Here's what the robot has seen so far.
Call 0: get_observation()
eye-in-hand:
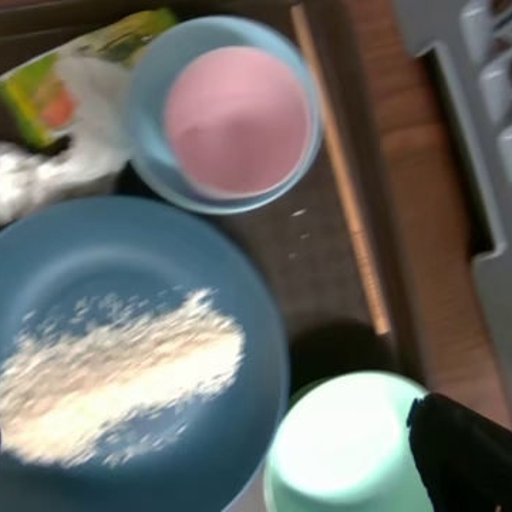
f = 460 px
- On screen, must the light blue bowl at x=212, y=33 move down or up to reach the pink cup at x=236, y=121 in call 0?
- Down.
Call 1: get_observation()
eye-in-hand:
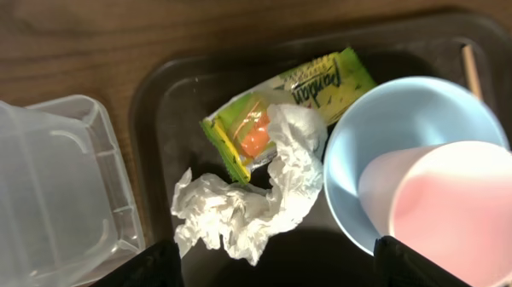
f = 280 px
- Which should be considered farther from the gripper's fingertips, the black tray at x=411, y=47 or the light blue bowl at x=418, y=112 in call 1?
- The black tray.
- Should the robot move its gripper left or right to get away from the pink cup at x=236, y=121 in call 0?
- Left.
